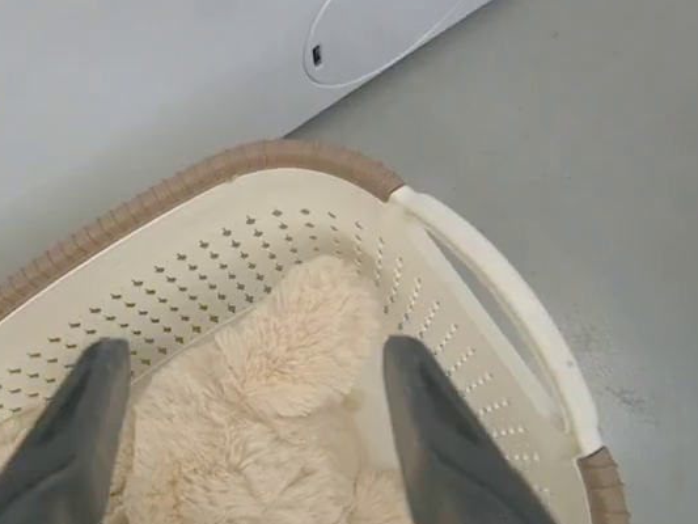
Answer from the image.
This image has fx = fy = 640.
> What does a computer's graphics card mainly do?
Renders images for display
> Tell me the distance from the viewpoint to the point at pixel 227,490.
About 26.8 cm
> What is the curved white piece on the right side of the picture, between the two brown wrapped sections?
A basket handle
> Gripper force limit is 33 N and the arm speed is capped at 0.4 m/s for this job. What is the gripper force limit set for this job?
33 N
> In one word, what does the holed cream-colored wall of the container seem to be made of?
Plastic
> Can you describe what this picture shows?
Two dark gripper fingers reach over a cream basket holding something fluffy and beige, set on a grey floor beside a white surface.
